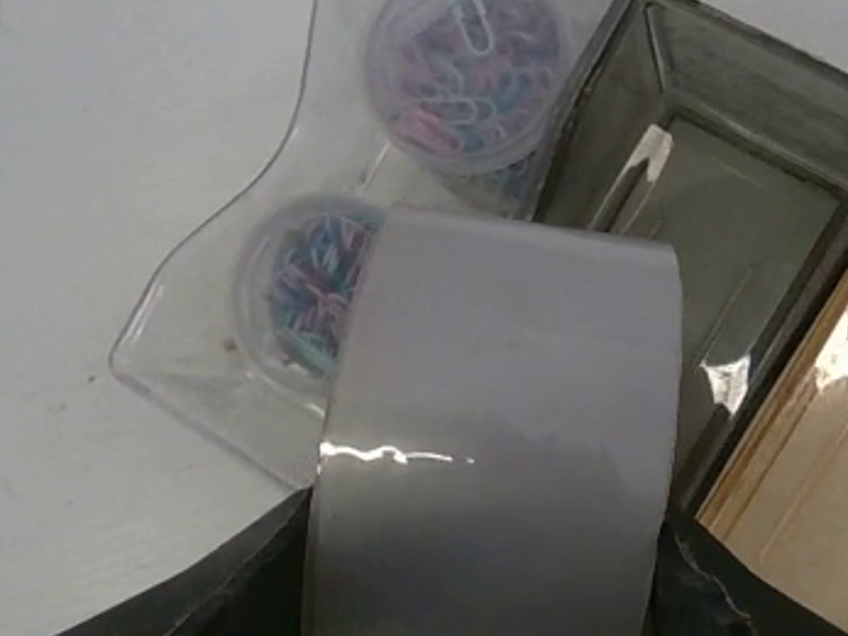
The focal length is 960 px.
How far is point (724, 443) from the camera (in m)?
0.25
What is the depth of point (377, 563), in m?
0.13
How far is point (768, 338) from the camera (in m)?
0.29
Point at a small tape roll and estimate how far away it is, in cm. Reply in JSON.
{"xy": [499, 439], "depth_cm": 12.8}
